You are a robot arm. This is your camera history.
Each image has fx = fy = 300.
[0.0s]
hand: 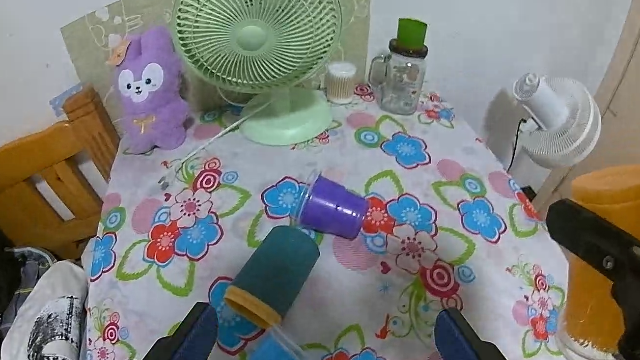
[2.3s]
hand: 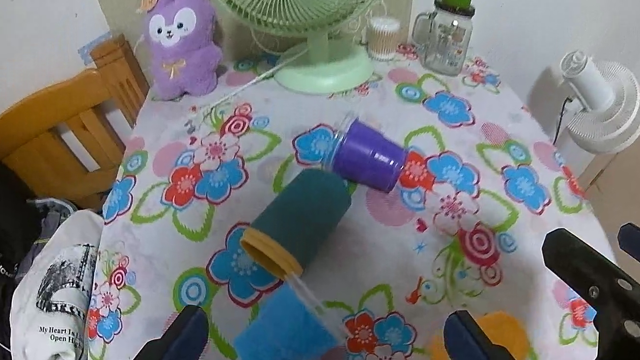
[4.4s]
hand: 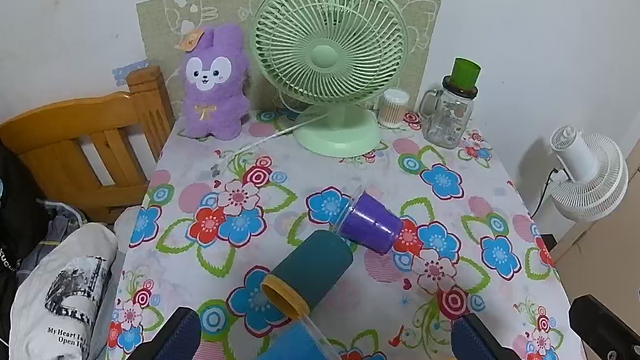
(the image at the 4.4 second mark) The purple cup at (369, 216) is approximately 0.074m in width.
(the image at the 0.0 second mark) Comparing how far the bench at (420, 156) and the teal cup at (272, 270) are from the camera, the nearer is the teal cup.
